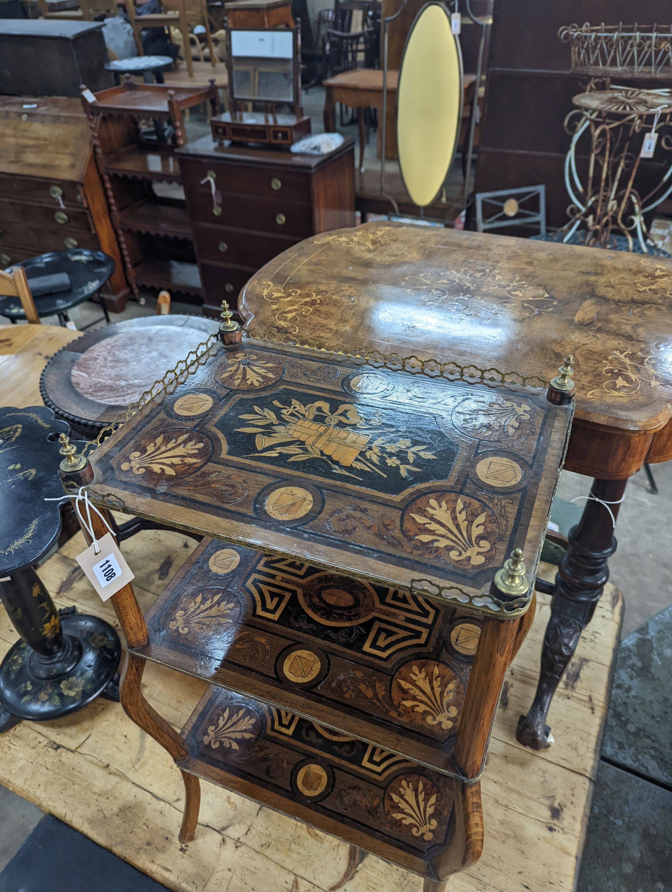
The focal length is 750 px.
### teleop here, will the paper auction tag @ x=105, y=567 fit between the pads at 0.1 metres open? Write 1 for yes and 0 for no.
1

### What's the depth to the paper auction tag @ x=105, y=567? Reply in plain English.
In this image, the depth of the paper auction tag @ x=105, y=567 is roughly 0.603 metres.

